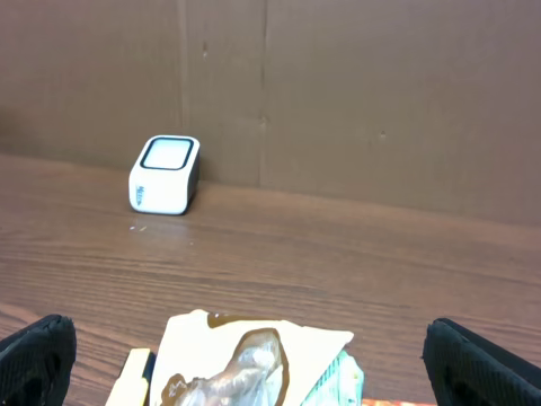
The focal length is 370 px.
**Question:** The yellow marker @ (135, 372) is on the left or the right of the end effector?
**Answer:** left

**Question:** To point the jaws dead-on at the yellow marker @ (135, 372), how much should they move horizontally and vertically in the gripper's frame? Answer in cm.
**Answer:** left by 8.6 centimeters / down by 15.6 centimeters

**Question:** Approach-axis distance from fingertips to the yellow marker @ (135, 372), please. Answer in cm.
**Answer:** ~11.9 centimeters

